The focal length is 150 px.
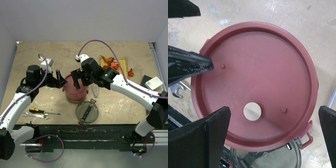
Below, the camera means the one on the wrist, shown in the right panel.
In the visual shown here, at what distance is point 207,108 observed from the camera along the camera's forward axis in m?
0.20

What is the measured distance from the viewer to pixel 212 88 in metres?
0.20

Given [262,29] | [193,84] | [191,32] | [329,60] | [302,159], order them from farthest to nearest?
1. [191,32]
2. [302,159]
3. [329,60]
4. [193,84]
5. [262,29]

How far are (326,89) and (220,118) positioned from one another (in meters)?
0.25

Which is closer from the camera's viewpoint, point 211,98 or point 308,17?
point 211,98

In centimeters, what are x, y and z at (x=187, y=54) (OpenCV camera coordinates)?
(-5.7, -2.7, 14.8)

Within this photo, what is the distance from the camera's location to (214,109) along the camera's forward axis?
0.654ft

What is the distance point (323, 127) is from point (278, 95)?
0.196 ft

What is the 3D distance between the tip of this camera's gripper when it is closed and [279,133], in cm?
4.1

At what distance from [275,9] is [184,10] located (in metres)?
0.19

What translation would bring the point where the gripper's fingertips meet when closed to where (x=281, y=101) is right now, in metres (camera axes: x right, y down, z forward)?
(0.011, -0.008, 0.025)

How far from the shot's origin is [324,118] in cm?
13.1

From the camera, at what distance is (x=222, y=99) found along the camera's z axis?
0.640 ft

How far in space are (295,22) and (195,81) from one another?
0.24 metres

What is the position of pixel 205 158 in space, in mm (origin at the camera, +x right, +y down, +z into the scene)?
(-31, 50, 107)

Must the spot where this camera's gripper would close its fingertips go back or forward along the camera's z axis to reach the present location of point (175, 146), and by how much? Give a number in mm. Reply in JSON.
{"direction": "back", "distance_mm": 69}

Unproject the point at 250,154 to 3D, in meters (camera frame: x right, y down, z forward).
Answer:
(-0.004, 0.159, 0.347)

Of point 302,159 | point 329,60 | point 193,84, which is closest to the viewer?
point 193,84

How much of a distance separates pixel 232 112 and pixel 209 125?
0.256 feet

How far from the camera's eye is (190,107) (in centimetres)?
40.2

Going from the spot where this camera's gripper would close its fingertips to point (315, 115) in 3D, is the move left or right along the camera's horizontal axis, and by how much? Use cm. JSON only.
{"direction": "right", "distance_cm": 11.5}

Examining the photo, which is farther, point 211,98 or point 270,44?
point 211,98

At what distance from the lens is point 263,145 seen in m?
0.17

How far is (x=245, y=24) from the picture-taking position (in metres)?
0.17

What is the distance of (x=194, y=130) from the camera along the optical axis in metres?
0.10

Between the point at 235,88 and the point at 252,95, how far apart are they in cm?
2.3

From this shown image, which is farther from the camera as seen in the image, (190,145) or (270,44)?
(270,44)
